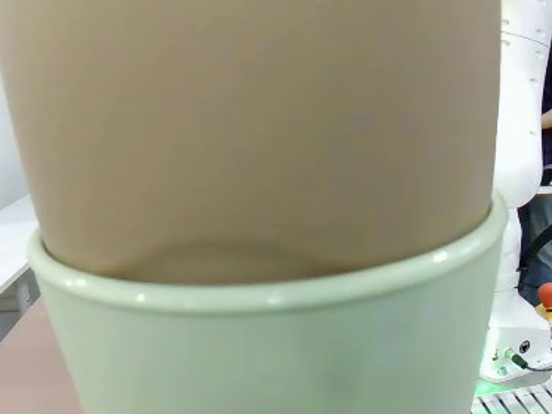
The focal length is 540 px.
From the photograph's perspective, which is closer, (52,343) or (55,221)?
(55,221)

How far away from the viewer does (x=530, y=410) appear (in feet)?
2.320

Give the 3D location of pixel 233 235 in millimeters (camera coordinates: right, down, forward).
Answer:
(-5, 3, 62)

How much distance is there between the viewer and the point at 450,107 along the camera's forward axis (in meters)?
0.065

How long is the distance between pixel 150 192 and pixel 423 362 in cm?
4.3

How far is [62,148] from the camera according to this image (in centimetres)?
6.3

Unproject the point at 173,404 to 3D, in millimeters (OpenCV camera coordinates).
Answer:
(-14, 26, 68)

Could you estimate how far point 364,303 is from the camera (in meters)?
0.063

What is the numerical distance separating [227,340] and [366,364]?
1.8 centimetres

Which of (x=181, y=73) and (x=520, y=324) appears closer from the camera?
(x=181, y=73)

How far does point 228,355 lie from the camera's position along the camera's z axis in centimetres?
6.3

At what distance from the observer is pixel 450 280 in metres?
0.068

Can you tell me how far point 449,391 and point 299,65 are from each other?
54mm

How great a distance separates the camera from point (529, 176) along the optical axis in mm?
689

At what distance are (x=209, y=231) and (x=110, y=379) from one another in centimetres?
2.8

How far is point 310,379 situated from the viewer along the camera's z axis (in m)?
0.065

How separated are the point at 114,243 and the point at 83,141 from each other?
0.013m

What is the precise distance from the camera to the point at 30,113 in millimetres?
65

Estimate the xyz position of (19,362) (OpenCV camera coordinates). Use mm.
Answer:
(-358, 214, 669)

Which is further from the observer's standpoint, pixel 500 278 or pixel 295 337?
pixel 500 278

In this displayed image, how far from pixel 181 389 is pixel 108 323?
13 mm
